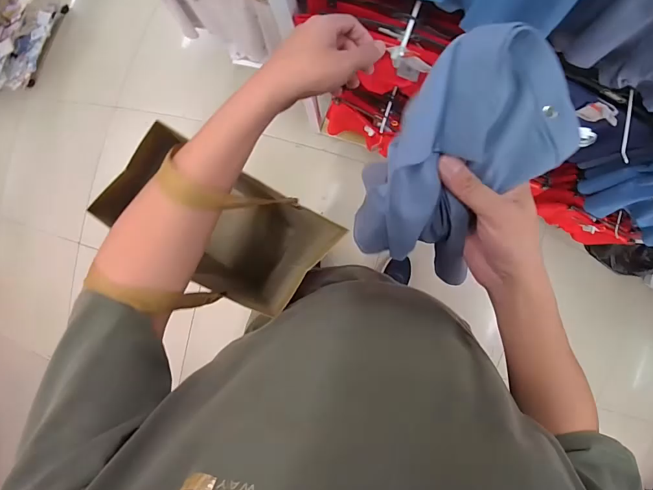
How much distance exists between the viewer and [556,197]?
0.99 metres

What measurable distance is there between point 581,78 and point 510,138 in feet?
1.47

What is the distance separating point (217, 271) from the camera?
0.69 m

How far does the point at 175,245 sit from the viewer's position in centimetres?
30.8

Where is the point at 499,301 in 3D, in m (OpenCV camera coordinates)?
(0.146, 0.044, 0.310)

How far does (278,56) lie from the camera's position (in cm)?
31.6

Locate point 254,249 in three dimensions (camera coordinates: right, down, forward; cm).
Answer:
(-13.0, 0.7, 71.6)

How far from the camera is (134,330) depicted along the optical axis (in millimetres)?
252

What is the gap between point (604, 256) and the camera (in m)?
1.32

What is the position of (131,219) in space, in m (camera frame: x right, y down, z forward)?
(-0.152, -0.024, 0.286)

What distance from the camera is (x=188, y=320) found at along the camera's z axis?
1.47 meters

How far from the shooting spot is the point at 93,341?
8.83 inches

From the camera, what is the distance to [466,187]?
0.900 feet
